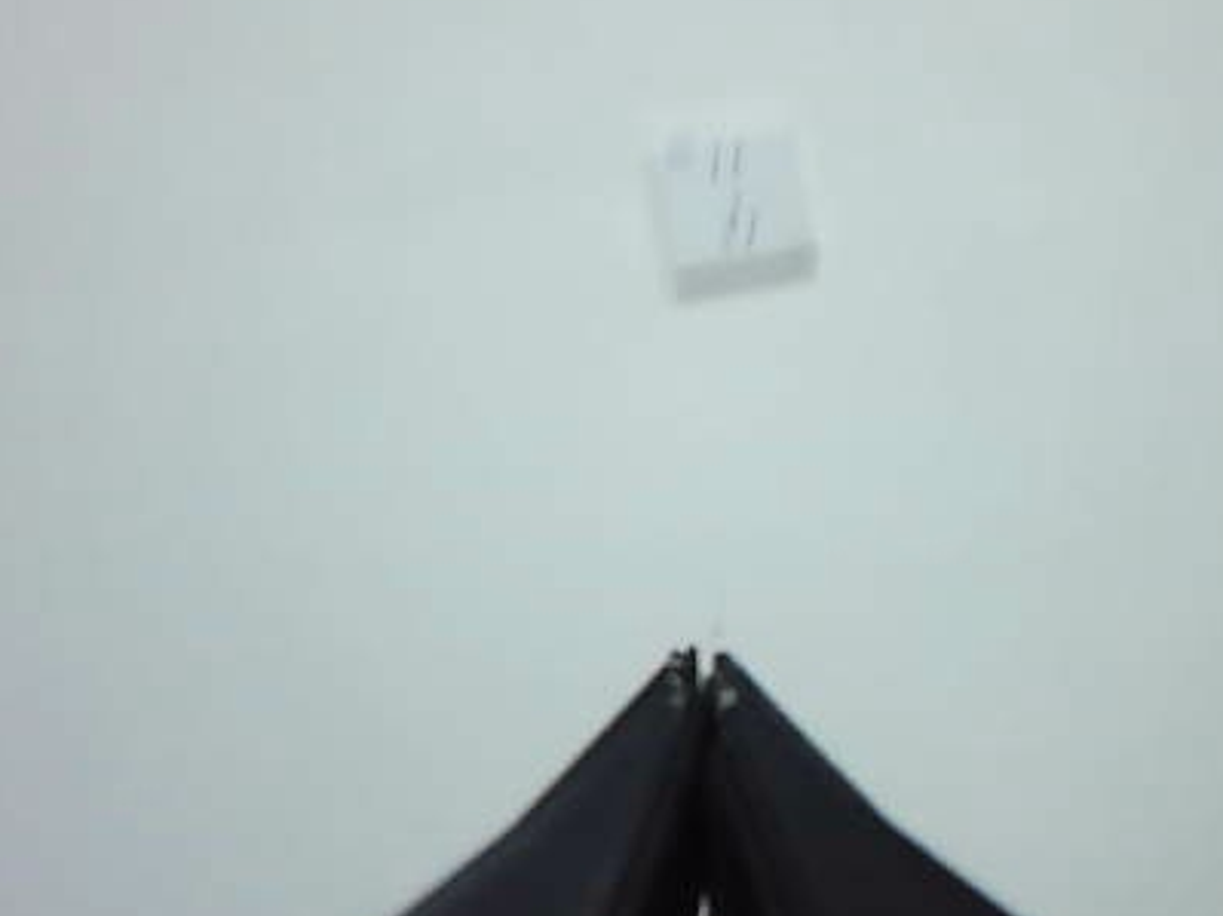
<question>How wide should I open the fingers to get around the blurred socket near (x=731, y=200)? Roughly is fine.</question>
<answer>about 4 in</answer>
